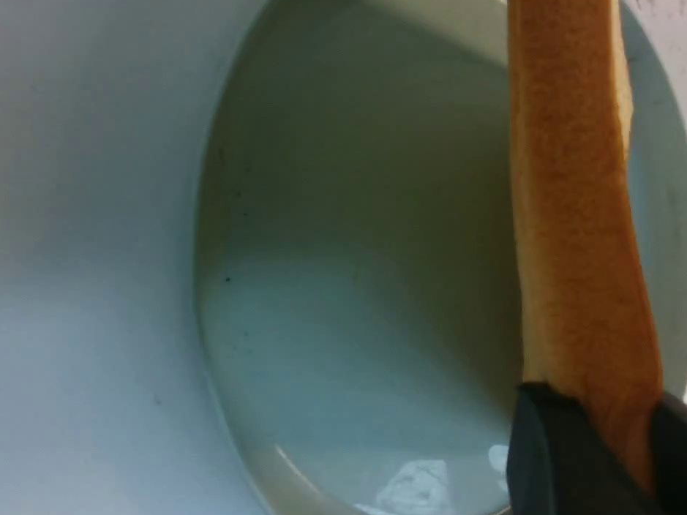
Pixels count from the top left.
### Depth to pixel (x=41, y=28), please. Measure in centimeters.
Depth: 13.1 cm.

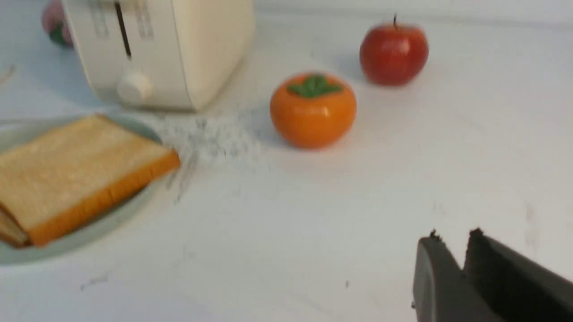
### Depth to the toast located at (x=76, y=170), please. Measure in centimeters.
Depth: 31.7 cm.

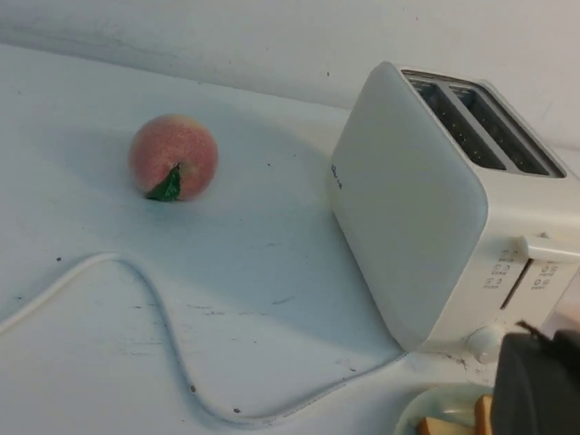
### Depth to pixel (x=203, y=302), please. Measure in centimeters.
Depth: 49.0 cm.

